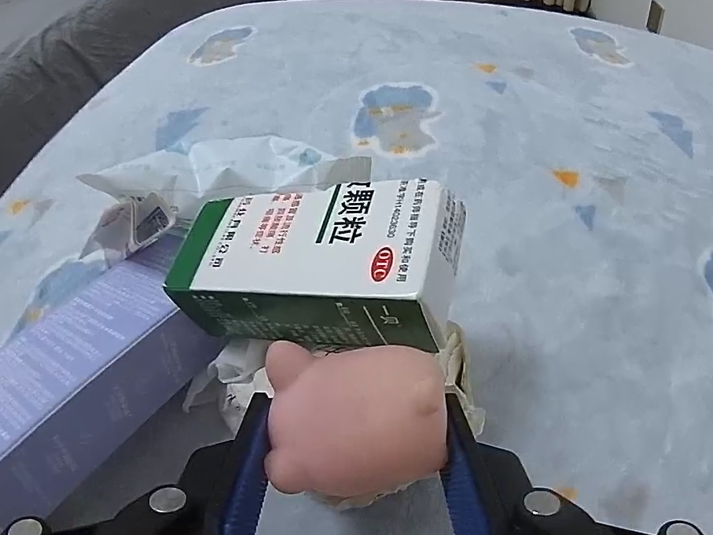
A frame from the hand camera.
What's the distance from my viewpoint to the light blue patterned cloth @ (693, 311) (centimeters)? 18.0
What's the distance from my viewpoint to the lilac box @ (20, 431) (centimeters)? 10.5
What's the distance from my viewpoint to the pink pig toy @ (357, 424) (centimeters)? 9.4
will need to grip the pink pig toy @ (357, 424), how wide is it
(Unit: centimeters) 3.8
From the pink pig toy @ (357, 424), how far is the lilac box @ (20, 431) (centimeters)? 9.2
